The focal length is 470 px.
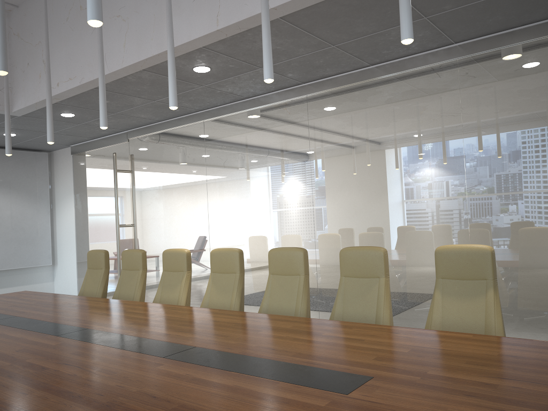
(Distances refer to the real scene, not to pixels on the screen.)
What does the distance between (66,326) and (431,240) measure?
3.87 m

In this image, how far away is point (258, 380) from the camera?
2.28m

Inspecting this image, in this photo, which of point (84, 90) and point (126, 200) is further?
point (126, 200)

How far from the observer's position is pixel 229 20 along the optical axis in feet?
14.4

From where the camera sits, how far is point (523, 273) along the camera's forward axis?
486cm

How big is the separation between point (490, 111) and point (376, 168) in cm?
142

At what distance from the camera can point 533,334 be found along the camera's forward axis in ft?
15.8

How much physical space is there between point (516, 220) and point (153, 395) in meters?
4.16

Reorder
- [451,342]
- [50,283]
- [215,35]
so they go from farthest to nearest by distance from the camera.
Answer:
[50,283], [215,35], [451,342]

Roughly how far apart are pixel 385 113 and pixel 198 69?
229 cm

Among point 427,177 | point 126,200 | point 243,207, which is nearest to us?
point 427,177

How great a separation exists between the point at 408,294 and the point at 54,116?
234 inches

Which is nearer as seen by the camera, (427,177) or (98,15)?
(98,15)

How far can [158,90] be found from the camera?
637 centimetres

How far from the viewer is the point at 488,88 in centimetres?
505

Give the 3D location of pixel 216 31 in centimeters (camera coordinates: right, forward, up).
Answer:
(-55, 452, 165)

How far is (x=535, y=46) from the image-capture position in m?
4.78

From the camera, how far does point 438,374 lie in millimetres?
2236

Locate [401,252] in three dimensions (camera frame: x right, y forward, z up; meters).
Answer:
(1.52, 5.65, -0.56)

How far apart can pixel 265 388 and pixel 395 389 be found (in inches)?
22.7

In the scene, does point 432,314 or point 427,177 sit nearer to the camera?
point 432,314

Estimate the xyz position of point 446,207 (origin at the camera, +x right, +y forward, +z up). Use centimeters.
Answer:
(194, 533, -3)

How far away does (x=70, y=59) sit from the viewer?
6061 millimetres
